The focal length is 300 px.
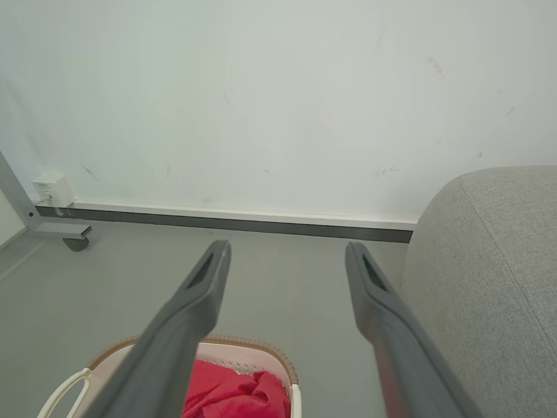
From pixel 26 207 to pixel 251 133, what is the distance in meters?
0.657

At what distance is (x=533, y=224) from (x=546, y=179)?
0.329ft

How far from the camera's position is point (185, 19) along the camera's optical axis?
606mm

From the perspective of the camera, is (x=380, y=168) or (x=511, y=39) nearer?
(x=511, y=39)

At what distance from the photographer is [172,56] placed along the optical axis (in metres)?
0.649

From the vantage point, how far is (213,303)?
3.41 inches

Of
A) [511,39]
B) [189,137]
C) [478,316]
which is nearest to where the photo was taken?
[478,316]

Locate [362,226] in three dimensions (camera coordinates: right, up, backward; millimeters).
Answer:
(219, -46, -751)

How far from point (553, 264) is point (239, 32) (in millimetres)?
620

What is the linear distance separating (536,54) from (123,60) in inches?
32.33

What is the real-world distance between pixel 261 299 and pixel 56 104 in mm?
724

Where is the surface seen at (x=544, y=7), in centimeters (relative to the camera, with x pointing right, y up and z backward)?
(43.6, 33.4, -45.4)

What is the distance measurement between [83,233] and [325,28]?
773 mm

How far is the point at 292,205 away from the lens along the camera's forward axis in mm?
781

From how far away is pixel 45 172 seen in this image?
36.22 inches

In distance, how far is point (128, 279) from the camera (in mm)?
738

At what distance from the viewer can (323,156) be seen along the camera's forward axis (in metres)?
0.689

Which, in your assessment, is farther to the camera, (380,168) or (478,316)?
(380,168)

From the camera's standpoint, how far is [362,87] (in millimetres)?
593

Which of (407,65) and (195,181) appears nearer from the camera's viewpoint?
(407,65)

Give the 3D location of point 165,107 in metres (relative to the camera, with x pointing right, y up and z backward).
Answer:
(-0.265, 0.238, -0.715)

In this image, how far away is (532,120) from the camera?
0.544 m

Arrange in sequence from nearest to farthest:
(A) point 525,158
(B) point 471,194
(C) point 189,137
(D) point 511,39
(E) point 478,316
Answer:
(E) point 478,316, (B) point 471,194, (D) point 511,39, (A) point 525,158, (C) point 189,137
